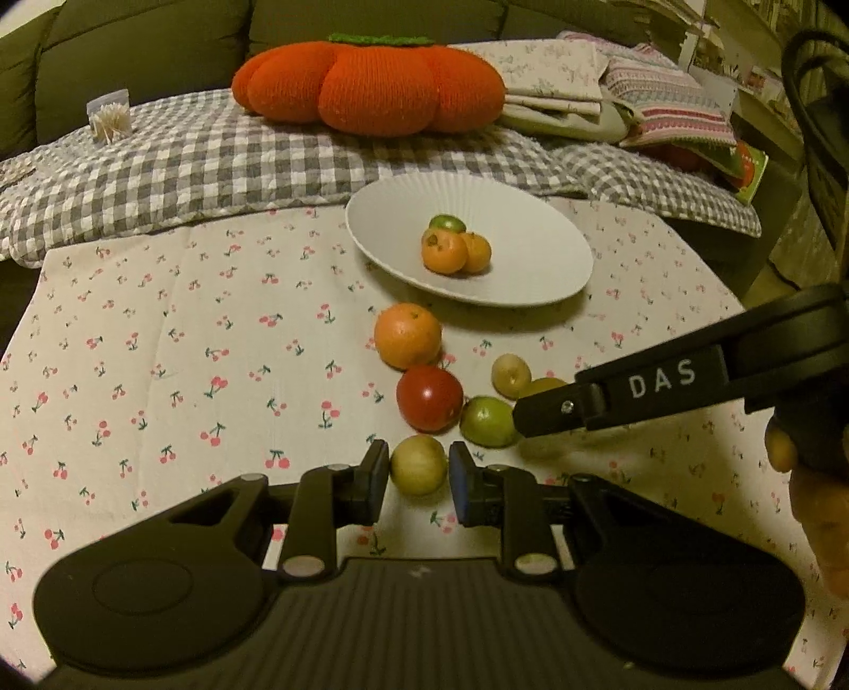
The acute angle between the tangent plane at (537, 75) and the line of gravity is 60 deg.
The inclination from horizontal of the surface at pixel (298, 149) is 23 deg.
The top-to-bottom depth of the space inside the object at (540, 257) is 36 mm.
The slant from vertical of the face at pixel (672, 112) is 51 deg.
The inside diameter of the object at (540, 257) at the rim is 201 mm.
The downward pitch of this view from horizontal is 46 deg.
